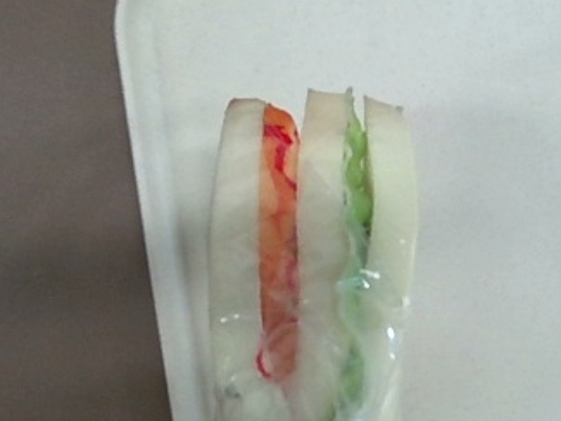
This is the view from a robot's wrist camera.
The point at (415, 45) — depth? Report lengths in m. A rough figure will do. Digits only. 0.25
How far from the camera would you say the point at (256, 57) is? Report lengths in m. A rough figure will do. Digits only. 0.26
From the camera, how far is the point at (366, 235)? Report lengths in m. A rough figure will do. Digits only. 0.15
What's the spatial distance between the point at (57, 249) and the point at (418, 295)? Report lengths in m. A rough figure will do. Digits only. 0.14
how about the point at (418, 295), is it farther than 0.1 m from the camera Yes.
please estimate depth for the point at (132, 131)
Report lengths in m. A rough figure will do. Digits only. 0.26
